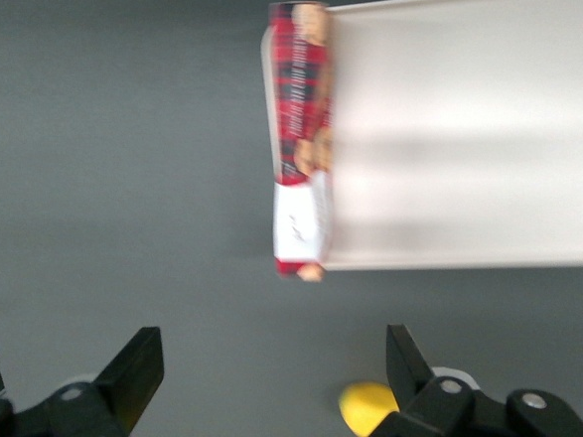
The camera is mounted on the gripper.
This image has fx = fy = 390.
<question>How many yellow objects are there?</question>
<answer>There is one yellow object.</answer>
<question>What's the vertical misalignment between the gripper heading and the red cookie box at <302, 138>, seen in the wrist cam?</question>
<answer>up: 79mm</answer>
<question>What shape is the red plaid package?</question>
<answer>It is long, narrow and roughly rectangular.</answer>
<question>Move the jaws to point at the spot at <368, 407>: how far each way?</question>
<answer>right: 96mm / down: 235mm</answer>
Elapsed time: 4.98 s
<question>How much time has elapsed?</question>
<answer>The elapsed time is 4.98 s.</answer>
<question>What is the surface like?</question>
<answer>It is a plain, smooth grey surface.</answer>
<question>Distance between end-effector fingertips and the tray at <475, 130>?</question>
<answer>294mm</answer>
